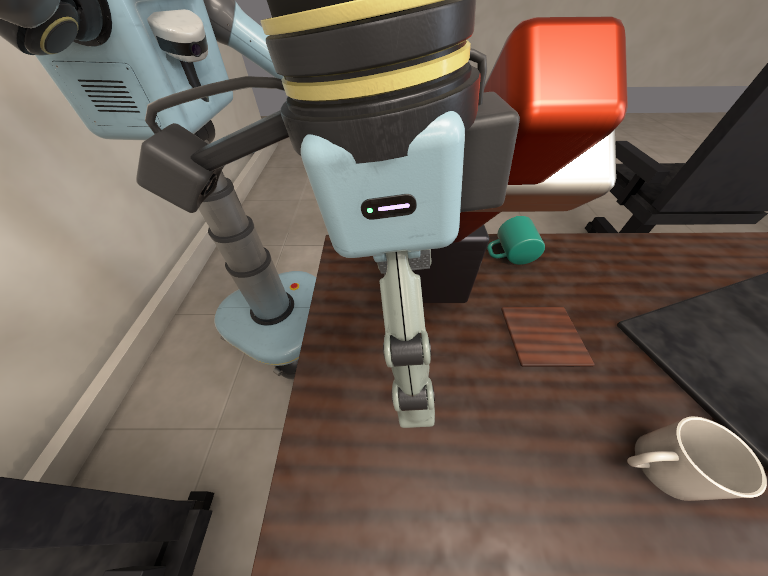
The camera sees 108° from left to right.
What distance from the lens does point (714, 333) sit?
0.56m

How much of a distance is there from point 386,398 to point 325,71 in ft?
1.61

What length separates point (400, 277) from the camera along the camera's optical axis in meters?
0.12

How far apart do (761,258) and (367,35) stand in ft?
3.90

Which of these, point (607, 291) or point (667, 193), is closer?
point (607, 291)

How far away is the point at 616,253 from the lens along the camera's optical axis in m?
0.74

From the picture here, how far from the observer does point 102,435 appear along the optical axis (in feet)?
3.83

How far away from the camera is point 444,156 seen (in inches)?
3.25

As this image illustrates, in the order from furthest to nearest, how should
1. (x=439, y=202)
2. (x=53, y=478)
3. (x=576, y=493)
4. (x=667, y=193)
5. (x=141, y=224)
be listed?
(x=141, y=224)
(x=667, y=193)
(x=53, y=478)
(x=576, y=493)
(x=439, y=202)

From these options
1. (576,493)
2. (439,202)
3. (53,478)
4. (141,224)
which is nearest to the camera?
(439,202)

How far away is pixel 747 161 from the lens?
1.10 m

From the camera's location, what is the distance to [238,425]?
46.79 inches

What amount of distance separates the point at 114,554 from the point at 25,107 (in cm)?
150.5

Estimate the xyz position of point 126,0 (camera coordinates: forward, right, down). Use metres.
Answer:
(0.441, -0.411, -0.459)

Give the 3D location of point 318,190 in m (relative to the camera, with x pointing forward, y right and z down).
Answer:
(0.092, -0.022, -0.032)

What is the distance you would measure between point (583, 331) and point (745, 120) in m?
1.19

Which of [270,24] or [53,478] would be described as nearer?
[270,24]

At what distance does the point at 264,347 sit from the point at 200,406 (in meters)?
0.45

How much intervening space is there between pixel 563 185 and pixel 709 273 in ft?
2.85

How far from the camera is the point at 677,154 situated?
288.7 centimetres

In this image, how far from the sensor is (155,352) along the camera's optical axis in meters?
1.42

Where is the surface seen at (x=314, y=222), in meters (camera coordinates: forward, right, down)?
(2.148, -0.540, -0.509)

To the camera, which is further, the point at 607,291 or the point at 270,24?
the point at 607,291
